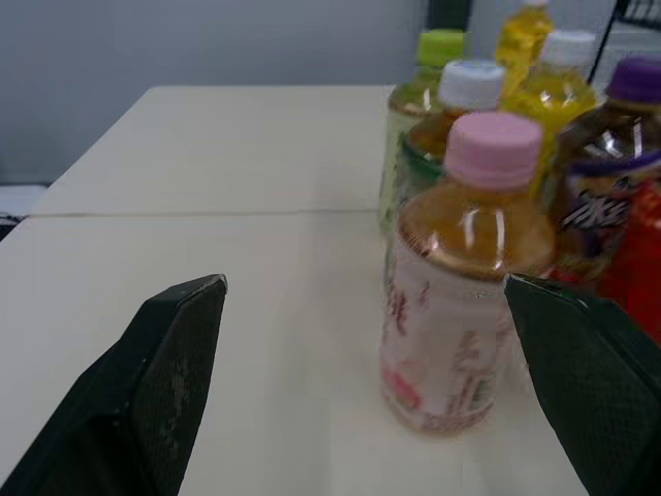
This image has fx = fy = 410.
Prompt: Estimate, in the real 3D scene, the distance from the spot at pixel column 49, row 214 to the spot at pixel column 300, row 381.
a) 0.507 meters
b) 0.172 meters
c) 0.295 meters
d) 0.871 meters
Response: c

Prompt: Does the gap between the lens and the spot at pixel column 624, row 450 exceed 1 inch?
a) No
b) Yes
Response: b

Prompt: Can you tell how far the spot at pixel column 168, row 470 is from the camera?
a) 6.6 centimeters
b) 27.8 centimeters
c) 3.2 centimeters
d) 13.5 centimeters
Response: a

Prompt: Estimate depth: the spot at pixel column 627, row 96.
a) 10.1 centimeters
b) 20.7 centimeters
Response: b

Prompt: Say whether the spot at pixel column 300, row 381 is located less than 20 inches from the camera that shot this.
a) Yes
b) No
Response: a

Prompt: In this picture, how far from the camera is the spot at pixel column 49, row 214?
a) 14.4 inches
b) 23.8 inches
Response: a

